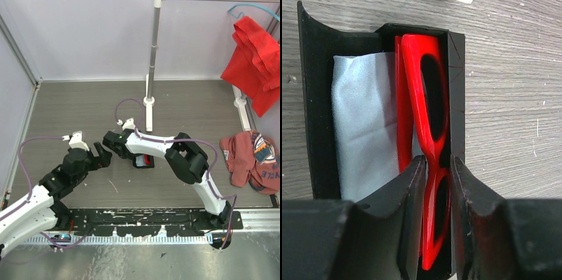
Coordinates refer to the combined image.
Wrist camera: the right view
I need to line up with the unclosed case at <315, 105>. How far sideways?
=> 2.2 in left, roughly.
